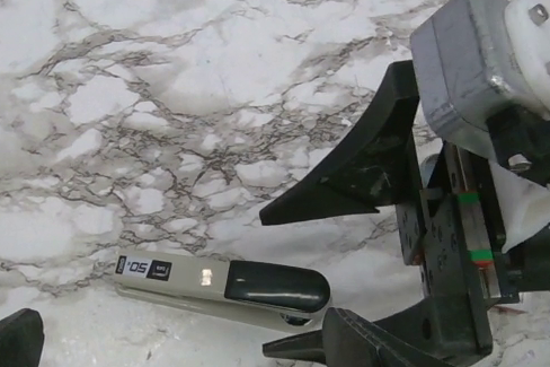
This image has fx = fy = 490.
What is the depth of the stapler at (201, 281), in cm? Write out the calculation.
Real span ≈ 14.1 cm
Endpoints: (116, 264), (326, 306)
Span in pixels = sqrt((326 - 116)^2 + (306 - 264)^2) = 214 px
Depth = focal length * real span / span in pixels = 490 * 14.1 / 214 = 32.3 cm
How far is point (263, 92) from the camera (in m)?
0.402
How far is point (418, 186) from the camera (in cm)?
23.2
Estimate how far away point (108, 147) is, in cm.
39.0
